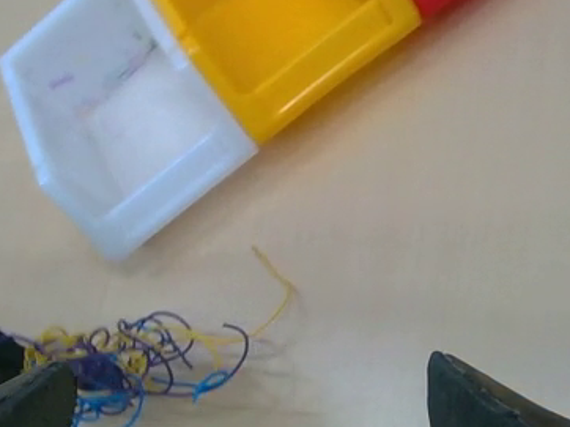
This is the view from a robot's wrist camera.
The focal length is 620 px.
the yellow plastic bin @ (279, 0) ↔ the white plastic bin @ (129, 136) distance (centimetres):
14.8
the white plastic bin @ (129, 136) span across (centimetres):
11.9
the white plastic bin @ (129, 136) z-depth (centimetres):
47.2
